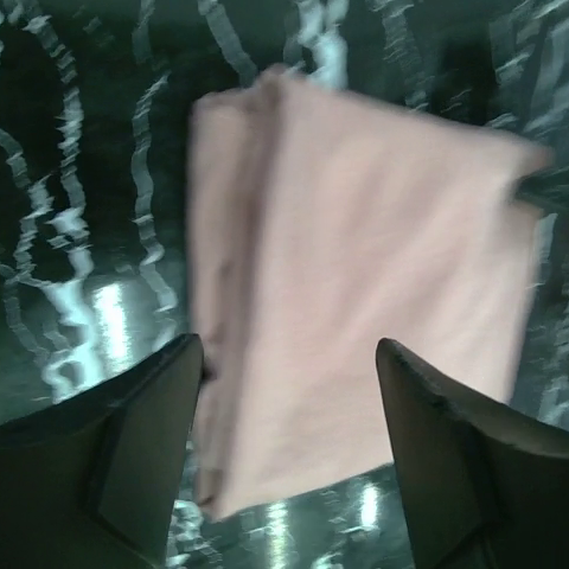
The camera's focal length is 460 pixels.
How far do I shift left or right to line up with the cloth at [355, 219]? Use inches.
Right by 1.2 inches
Along the approach axis only, how far from the fingertips to the cloth at [355, 219]? Use inches.
3.4 inches
